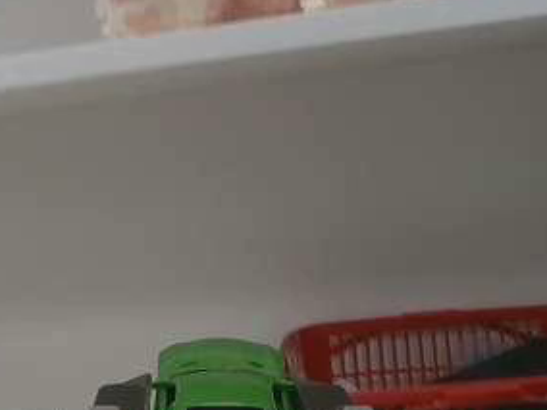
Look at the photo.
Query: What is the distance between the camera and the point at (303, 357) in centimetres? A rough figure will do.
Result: 63
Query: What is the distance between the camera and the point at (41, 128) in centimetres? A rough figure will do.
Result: 65
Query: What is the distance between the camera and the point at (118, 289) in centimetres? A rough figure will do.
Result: 66
